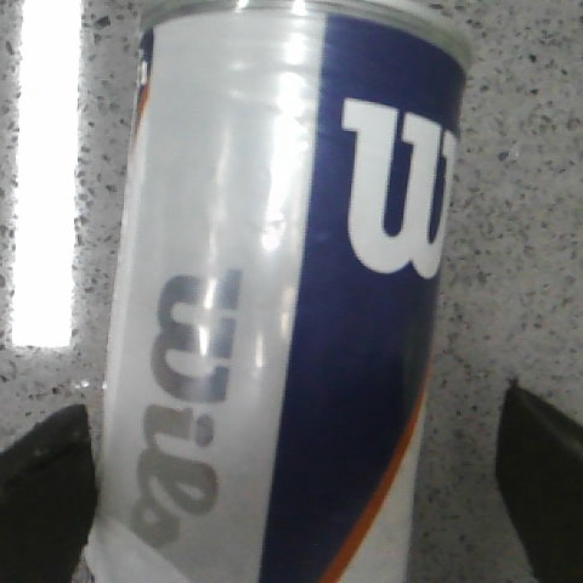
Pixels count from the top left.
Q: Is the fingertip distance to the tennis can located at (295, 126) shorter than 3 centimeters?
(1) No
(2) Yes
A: 1
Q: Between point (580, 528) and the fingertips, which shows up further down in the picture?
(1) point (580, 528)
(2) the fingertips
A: 1
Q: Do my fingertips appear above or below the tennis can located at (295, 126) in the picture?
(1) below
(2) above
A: 1
